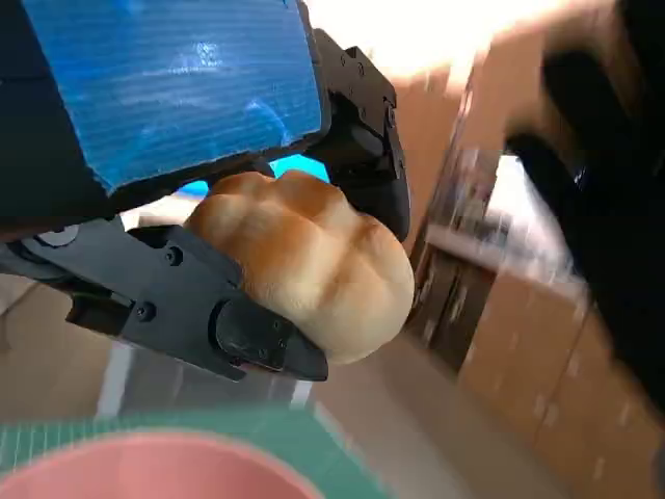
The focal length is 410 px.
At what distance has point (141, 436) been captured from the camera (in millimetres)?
249

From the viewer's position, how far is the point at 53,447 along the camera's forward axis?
1.132 feet

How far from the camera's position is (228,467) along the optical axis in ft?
0.849

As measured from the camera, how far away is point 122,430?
15.28 inches

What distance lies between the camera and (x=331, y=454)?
0.443m

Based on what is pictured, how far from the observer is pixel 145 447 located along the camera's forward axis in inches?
9.72

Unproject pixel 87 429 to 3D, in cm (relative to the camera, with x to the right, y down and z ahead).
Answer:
(-22.7, 16.6, 37.6)

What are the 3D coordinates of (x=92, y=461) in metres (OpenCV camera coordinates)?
(-0.135, 0.119, 0.229)

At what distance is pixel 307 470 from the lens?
40.7 centimetres

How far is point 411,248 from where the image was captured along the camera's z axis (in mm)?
3153

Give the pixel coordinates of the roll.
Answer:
(313, 259)
